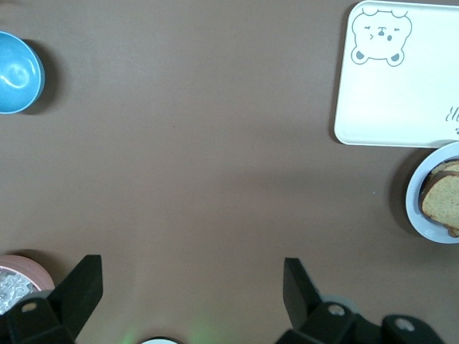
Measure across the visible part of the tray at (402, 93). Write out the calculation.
True span ~ 26.9 cm
Opposite edges: (399, 146), (404, 3)
Span in the image = sqrt((404 - 399)**2 + (146 - 3)**2) = 143 px
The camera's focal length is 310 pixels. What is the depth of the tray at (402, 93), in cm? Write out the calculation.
Depth = focal length * true span / span in the image = 310 * 26.9 / 143 = 58.3 cm
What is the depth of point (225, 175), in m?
0.622
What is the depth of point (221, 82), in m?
0.584
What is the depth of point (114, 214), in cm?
62.9
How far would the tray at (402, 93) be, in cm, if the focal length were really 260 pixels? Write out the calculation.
Depth = focal length * true span / span in the image = 260 * 26.9 / 143 = 48.9 cm
